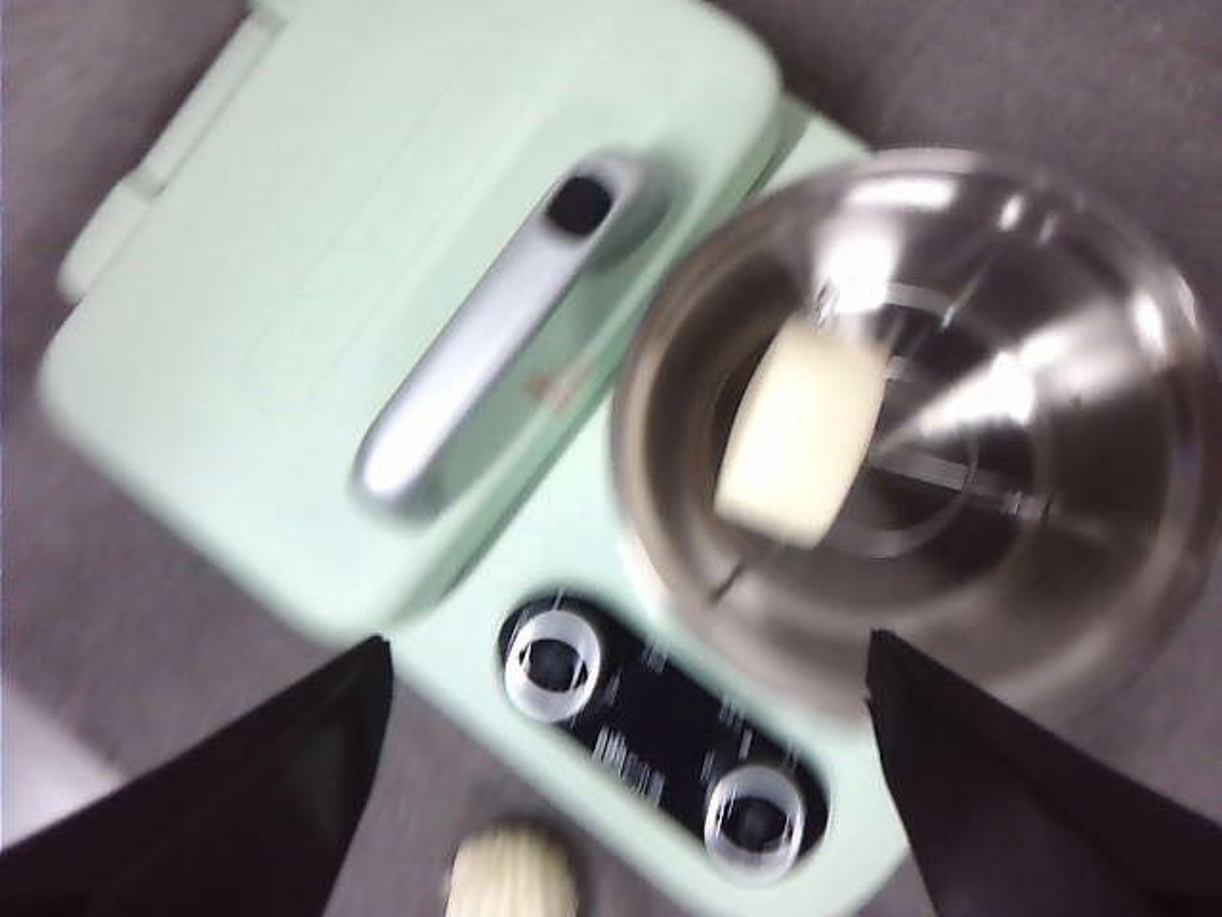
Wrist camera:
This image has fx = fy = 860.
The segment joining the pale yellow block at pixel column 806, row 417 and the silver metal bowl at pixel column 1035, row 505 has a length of 7.3 cm.
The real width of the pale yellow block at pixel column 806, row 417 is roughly 3.6 cm.
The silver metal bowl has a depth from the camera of 24.5 cm.
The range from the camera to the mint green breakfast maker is 27.7 cm.
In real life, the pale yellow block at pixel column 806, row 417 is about 5.9 cm long.
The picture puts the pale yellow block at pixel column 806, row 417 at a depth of 23.1 cm.
